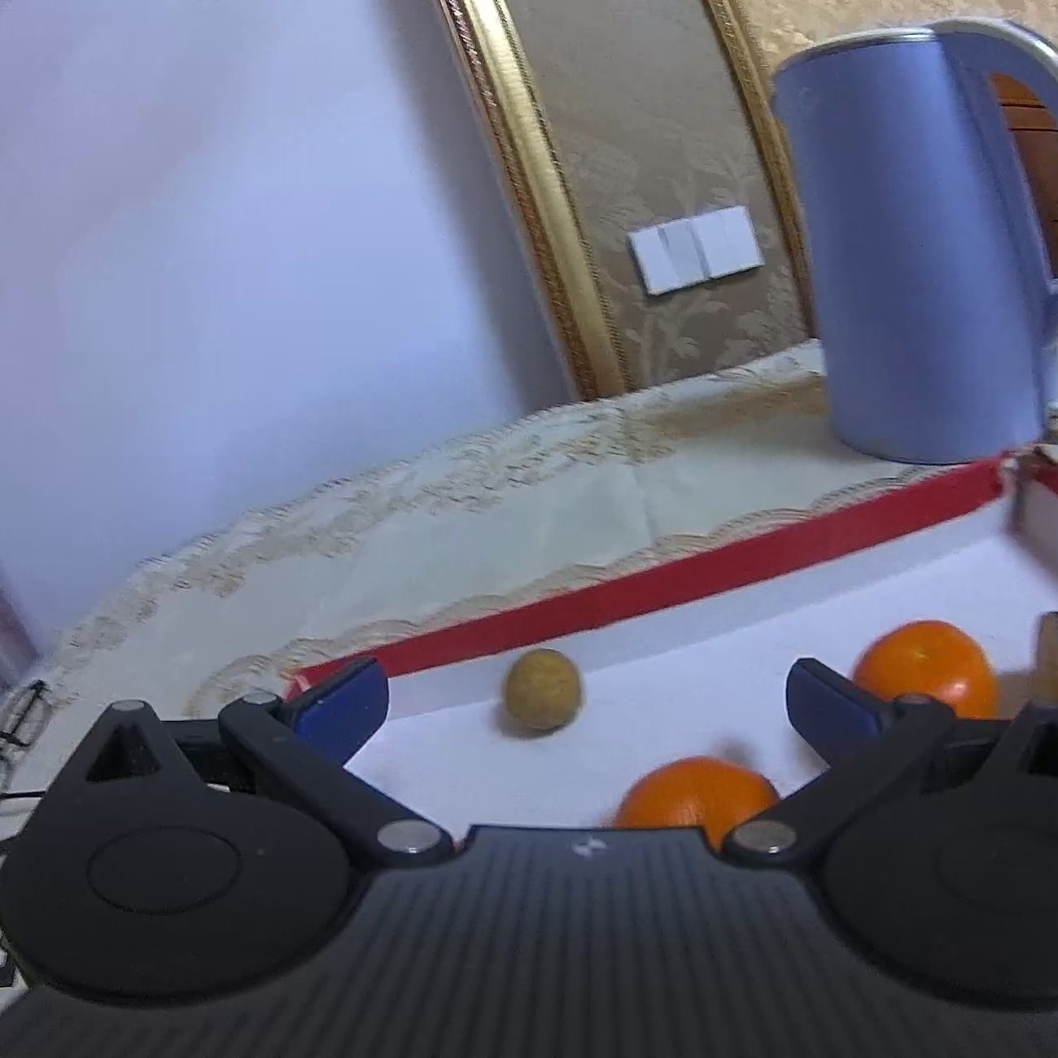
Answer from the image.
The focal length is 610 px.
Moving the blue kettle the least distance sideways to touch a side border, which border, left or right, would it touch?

right

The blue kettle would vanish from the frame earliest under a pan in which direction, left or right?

left

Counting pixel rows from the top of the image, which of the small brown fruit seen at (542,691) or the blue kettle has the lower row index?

the blue kettle

